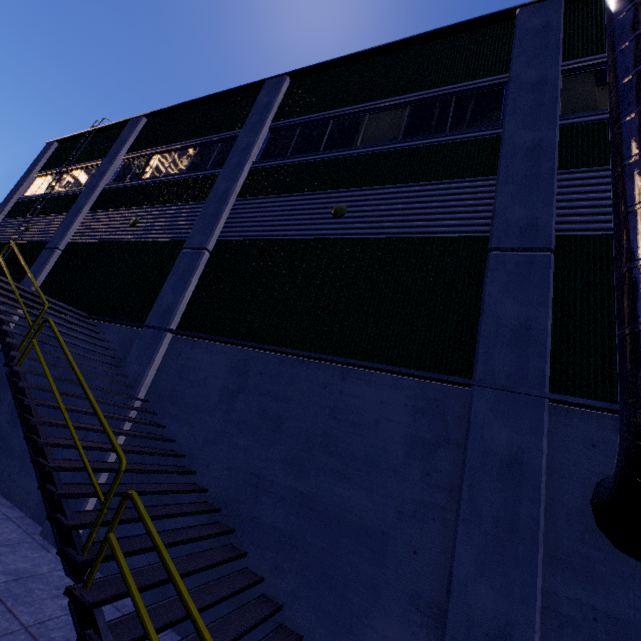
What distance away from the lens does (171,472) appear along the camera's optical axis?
19.1 ft

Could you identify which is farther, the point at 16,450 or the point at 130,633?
the point at 16,450

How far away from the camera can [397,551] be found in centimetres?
461

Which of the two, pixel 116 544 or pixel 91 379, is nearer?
pixel 116 544

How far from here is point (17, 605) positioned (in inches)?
191

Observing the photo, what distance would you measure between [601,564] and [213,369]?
6975mm

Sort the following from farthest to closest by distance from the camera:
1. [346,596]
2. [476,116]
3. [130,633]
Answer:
[476,116]
[346,596]
[130,633]

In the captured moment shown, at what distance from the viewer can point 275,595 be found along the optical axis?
4.95 metres

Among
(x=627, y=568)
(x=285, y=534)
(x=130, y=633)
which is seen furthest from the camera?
(x=285, y=534)

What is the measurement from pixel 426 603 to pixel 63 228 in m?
16.6

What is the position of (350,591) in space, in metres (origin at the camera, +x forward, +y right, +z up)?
(4.62, 0.43, -3.91)

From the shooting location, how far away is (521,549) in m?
3.97

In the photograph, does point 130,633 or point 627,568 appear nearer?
point 130,633

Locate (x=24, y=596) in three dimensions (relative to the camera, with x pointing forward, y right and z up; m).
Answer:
(5.07, -4.69, -4.37)

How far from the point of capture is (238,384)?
6.86 metres

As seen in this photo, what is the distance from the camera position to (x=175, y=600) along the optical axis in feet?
12.7

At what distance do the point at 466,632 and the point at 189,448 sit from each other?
538 cm

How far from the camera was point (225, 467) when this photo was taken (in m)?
6.16

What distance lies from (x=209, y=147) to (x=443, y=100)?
8.23 metres

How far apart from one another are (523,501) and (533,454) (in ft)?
2.02

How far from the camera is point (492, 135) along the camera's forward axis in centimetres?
711

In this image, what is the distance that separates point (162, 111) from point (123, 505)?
16.6 m

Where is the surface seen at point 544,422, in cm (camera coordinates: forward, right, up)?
(443, 309, -141)
